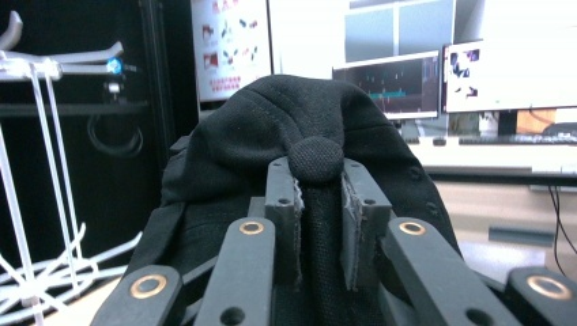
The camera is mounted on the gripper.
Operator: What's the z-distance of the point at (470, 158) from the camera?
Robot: 1093 mm
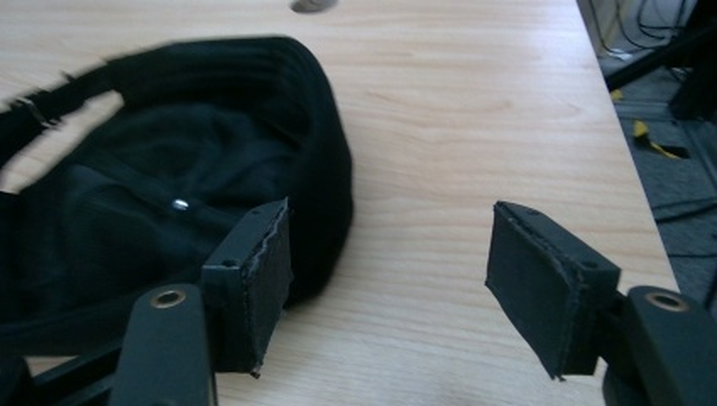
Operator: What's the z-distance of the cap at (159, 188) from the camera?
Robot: 206 mm
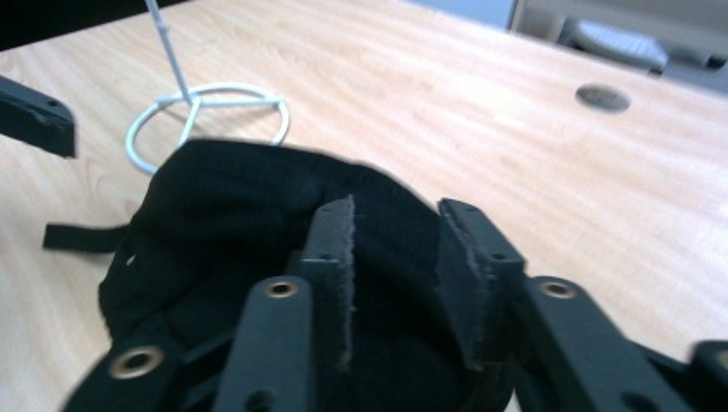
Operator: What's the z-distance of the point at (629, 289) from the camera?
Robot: 219 mm
